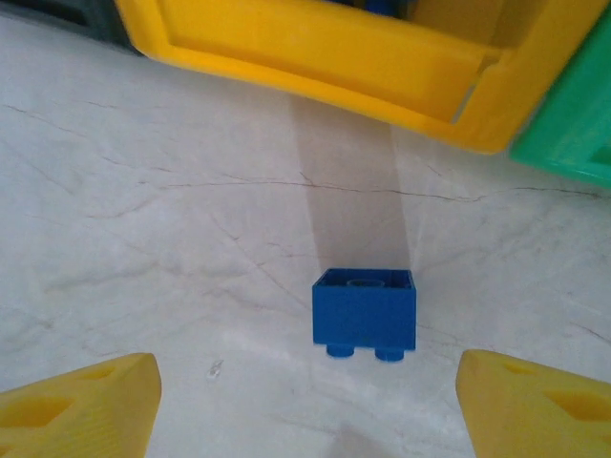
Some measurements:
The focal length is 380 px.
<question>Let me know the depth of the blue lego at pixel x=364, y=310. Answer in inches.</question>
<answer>about 4in</answer>
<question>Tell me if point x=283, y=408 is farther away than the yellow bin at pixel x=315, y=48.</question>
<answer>yes</answer>
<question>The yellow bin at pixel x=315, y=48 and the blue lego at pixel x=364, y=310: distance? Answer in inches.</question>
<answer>about 3in</answer>
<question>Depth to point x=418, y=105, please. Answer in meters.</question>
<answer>about 0.10m</answer>
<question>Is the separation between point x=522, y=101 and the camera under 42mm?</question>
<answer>no</answer>
